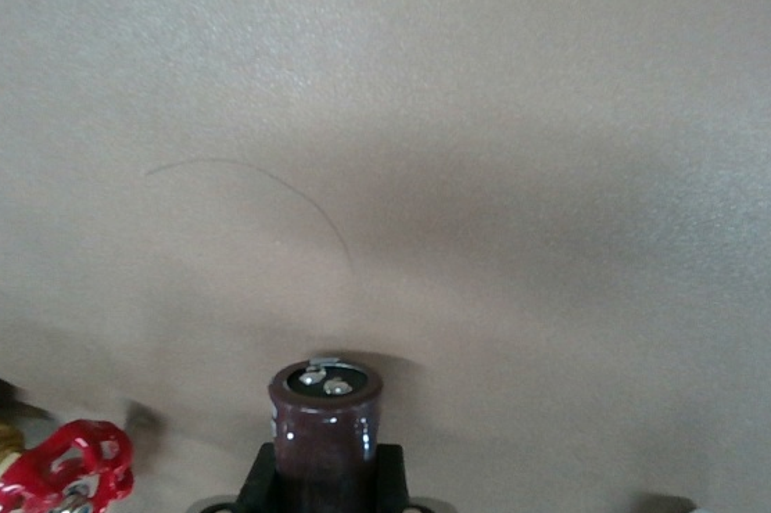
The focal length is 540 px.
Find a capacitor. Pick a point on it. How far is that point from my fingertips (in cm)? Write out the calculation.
Where the fingertips would meet: pixel (329, 494), depth ≈ 16.4 cm
Capacitor: pixel (323, 479), depth ≈ 13.1 cm
Ahead = object depth - fingertip depth = 13.1 - 16.4 = -3.3 cm
Right of the fingertips ≈ 0.1 cm
Down from the fingertips ≈ -1.6 cm
Straight-line distance = √(ahead² + right² + down²) = √((-3.3)² + 0.1² + (-1.6)²) = 3.7 cm
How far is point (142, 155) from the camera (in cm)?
15.1
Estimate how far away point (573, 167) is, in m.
0.142
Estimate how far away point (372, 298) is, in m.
0.158
